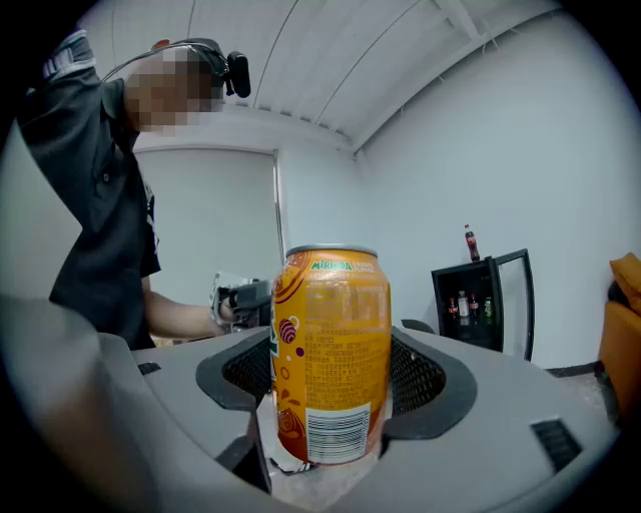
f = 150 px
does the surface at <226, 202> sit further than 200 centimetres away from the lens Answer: Nope.
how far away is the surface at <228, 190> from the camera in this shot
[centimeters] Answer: 114.1 centimetres.
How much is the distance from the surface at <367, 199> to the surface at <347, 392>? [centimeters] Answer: 187.1 centimetres.
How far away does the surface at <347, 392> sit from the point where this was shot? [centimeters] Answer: 6.2 centimetres.
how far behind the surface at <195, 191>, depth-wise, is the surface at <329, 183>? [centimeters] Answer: 47.5 centimetres.
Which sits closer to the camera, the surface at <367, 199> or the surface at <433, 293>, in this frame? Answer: The surface at <433, 293>.
